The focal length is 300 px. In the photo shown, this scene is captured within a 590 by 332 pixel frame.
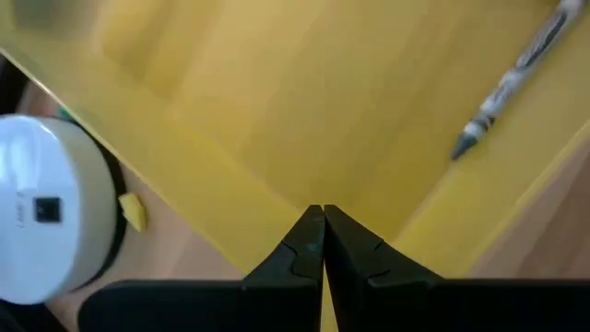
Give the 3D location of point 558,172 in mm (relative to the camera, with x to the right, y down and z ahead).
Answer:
(112, 2, 127)

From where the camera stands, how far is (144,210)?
0.188 m

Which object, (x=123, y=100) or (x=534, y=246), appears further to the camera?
(x=123, y=100)

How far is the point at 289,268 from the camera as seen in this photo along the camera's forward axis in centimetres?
6.1

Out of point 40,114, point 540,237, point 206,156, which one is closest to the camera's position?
point 540,237

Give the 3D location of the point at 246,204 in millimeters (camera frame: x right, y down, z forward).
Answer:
(-26, 19, 156)

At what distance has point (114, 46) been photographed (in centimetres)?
19.6

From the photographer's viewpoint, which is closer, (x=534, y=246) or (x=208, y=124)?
(x=534, y=246)

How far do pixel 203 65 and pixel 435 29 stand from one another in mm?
127

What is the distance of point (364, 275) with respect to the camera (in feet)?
0.201

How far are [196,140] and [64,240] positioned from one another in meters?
0.098

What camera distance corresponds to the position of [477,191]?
136 millimetres

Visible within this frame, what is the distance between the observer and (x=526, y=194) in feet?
0.427

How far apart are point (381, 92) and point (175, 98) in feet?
0.399

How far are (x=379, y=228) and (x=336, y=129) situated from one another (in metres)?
0.054

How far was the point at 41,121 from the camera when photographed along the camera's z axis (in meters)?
0.185

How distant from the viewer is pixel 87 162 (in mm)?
181
